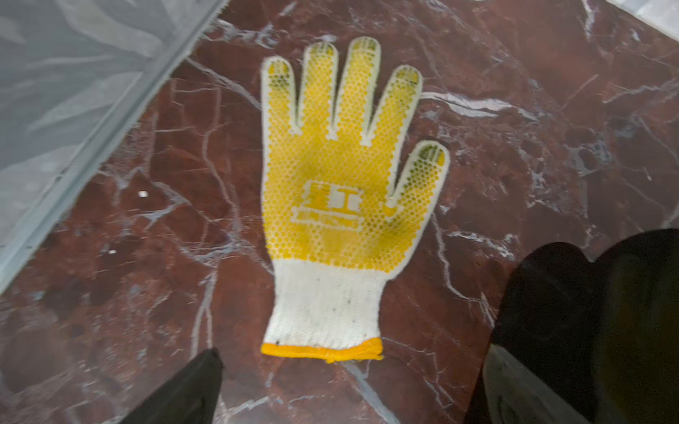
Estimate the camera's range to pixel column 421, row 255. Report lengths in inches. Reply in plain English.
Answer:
That's 8.1 inches.
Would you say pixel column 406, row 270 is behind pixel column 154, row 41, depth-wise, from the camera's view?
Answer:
No
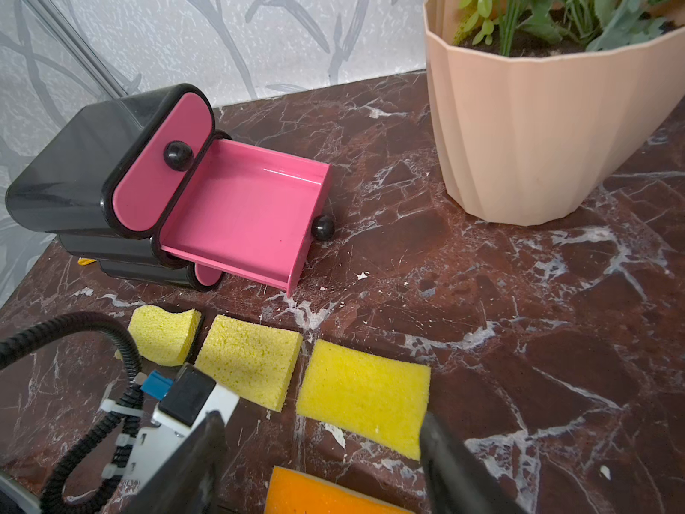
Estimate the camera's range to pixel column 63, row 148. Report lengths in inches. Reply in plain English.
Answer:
That's 12.7 inches.
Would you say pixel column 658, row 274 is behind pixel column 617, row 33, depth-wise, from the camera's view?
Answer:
Yes
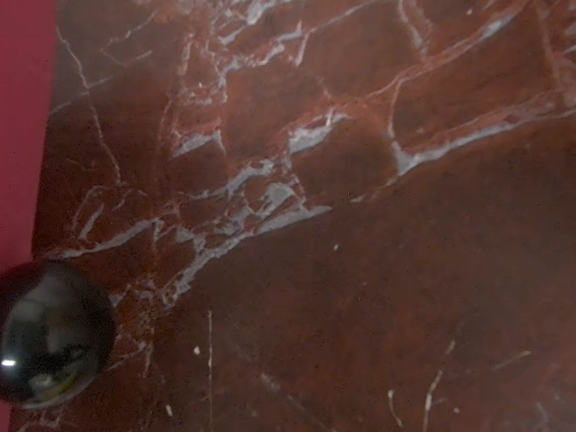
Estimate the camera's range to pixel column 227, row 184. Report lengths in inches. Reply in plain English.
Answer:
That's 5.2 inches.
